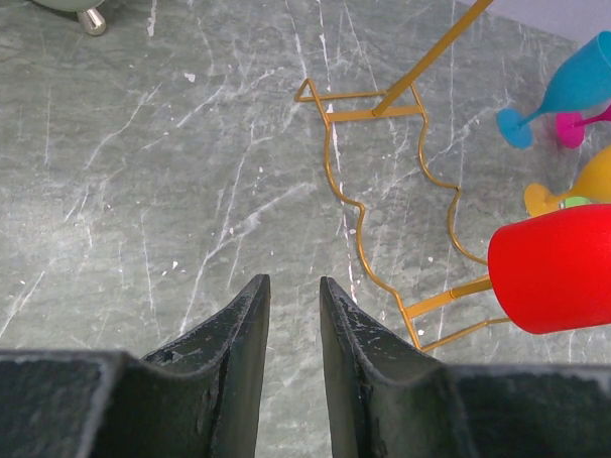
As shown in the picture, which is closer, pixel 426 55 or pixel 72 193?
pixel 72 193

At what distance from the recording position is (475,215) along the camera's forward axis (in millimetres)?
555

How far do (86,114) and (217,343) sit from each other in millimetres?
397

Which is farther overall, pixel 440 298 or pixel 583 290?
pixel 440 298

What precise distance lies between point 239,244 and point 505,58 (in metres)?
0.616

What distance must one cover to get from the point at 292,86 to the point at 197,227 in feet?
0.754

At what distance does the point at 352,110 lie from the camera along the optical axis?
530 mm

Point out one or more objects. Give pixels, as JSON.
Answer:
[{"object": "red wine glass", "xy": [557, 269]}, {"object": "wine glass rack", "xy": [438, 52]}]

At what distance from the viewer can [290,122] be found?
0.485 m

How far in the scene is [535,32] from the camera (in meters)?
0.782

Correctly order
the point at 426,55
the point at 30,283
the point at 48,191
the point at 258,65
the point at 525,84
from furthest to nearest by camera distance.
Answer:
the point at 525,84, the point at 258,65, the point at 426,55, the point at 48,191, the point at 30,283

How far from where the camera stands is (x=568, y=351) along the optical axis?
1.768 ft

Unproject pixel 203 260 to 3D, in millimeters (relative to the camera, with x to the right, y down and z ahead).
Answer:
(-102, 32, 390)

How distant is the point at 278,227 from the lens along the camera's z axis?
1.421ft

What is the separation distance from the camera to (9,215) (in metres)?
0.338

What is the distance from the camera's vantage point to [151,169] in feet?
1.311

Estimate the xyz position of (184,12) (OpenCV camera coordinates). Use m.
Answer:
(-0.148, -0.263, 0.477)

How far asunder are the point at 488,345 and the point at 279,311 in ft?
0.905
